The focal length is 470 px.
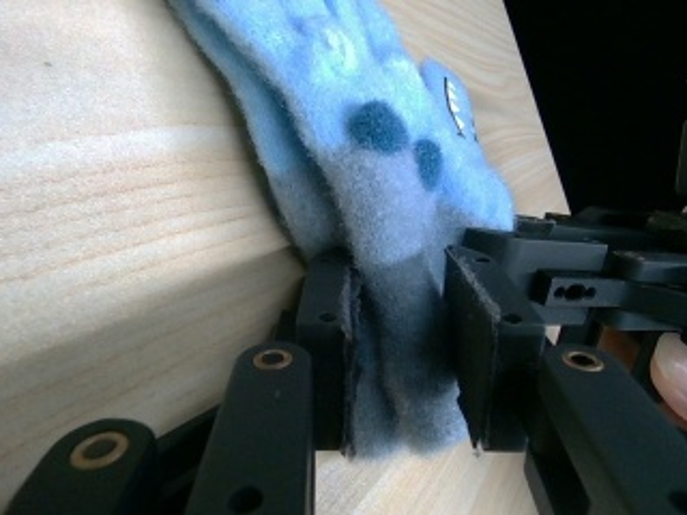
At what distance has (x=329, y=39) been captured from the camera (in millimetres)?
90

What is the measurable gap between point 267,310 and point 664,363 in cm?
11.5

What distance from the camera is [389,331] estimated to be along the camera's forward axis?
90 mm

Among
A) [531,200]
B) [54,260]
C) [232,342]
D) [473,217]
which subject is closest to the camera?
[54,260]

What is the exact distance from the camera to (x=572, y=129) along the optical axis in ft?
1.420

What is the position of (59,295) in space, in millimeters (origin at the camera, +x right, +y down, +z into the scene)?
(-40, 5, 67)

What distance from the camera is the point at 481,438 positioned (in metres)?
0.077

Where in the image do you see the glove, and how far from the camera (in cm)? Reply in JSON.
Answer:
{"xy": [355, 127], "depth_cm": 8.6}

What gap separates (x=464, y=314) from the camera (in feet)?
0.278

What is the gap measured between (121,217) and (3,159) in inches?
0.68

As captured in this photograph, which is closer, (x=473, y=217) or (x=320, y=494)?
(x=320, y=494)

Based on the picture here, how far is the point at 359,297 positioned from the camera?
3.61 inches

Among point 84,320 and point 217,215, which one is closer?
point 84,320

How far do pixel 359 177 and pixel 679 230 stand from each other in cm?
12.9

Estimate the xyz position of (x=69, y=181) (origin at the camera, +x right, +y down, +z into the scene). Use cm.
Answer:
(-4.2, -1.2, 7.2)

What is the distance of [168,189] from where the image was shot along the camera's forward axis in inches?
3.36

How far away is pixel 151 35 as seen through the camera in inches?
3.56

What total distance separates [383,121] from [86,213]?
5.3cm
